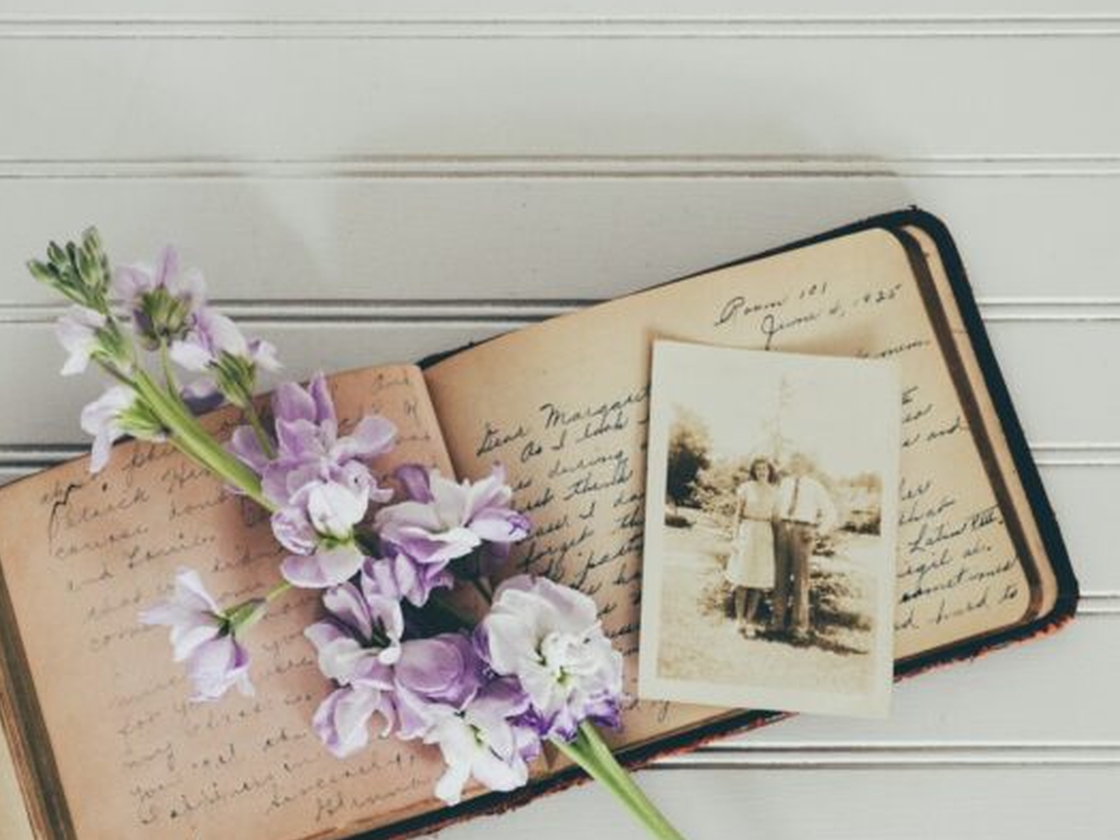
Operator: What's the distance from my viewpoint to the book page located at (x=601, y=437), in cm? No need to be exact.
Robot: 43
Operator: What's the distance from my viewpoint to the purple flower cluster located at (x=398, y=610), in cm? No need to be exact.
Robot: 37
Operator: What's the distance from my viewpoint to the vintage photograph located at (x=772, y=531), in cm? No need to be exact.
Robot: 43
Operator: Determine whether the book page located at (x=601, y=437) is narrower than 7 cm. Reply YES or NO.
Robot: NO.
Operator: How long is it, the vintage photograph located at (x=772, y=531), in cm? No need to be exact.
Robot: 9
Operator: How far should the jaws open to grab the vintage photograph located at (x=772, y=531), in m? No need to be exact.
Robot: 0.06
